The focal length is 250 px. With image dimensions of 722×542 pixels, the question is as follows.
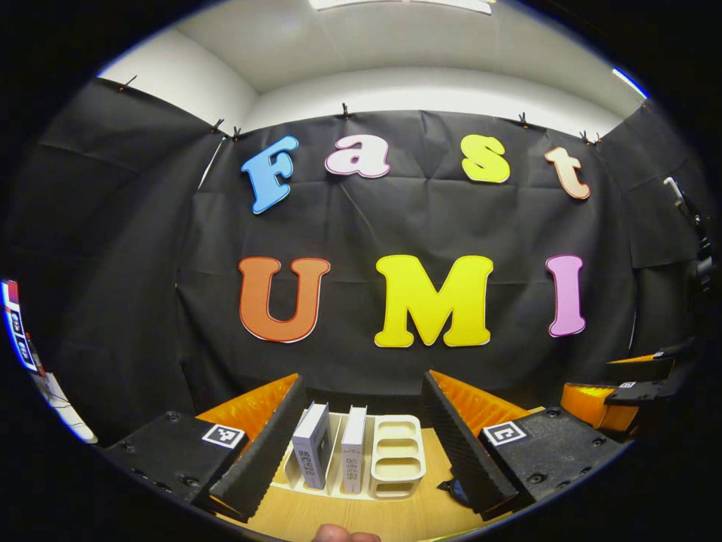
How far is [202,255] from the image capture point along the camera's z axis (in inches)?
25.93

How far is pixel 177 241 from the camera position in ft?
2.126

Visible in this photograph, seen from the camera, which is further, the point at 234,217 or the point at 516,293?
the point at 234,217

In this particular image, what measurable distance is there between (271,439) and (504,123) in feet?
3.733

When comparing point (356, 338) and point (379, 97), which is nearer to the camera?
point (356, 338)

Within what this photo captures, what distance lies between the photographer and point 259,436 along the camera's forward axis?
6.8 cm

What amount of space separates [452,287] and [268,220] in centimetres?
59.5

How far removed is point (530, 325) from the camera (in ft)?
1.775

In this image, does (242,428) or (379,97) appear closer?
(242,428)

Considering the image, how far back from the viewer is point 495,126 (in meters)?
0.657

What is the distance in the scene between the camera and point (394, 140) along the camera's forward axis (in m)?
0.721

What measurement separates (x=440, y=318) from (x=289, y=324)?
412 mm

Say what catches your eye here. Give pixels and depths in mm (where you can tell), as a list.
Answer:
- table [355,512]
- black cloth wall [415,226]: 644 mm
- ceiling lamp [463,4]
- white bookshelf [395,455]

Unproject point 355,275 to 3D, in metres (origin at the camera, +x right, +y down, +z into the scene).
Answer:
(-0.015, 0.015, 0.637)

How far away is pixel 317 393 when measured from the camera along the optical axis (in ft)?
1.979

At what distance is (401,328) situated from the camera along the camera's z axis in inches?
23.70

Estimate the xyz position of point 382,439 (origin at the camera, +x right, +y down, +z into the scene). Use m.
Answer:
(0.041, 0.396, 0.374)

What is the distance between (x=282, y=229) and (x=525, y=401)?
3.357 ft
